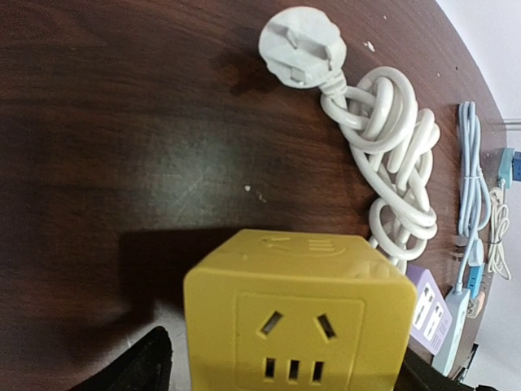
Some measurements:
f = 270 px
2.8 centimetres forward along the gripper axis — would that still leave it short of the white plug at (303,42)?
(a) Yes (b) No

(a)

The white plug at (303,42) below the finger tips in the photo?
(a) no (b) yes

(a)

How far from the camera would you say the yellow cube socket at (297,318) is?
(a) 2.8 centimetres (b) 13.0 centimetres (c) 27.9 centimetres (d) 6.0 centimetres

(d)

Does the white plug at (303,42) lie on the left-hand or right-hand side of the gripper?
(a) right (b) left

(a)

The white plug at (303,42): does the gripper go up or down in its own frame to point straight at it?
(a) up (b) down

(a)

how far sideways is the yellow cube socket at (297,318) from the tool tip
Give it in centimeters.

Right: 0.6 centimetres

